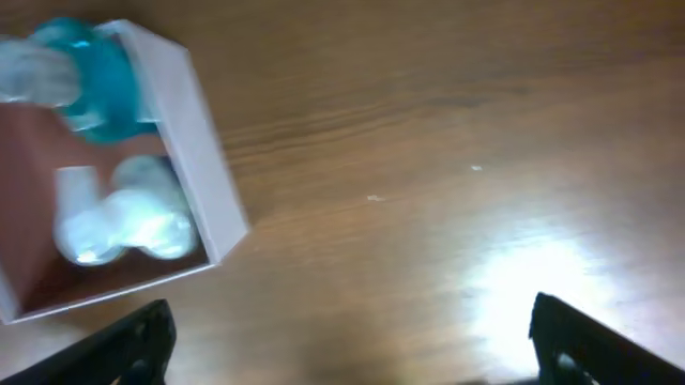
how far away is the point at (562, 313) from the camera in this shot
7.9 cm

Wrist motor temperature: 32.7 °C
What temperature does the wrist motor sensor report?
The wrist motor sensor reports 32.7 °C.

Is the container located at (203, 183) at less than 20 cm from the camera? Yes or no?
no

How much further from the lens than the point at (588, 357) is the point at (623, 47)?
24.9 cm

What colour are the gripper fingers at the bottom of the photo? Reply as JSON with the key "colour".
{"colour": "black"}

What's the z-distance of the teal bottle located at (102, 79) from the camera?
21.8 cm

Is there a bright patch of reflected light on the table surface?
Yes, there is.

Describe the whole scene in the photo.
A blurry view looks down on a shiny brown wooden-looking surface with a bright glare at the lower right. On the left is an open, pale-edged box holding a teal item and some whitish, shiny items. Two dark gripper fingers reach in from the bottom corners.

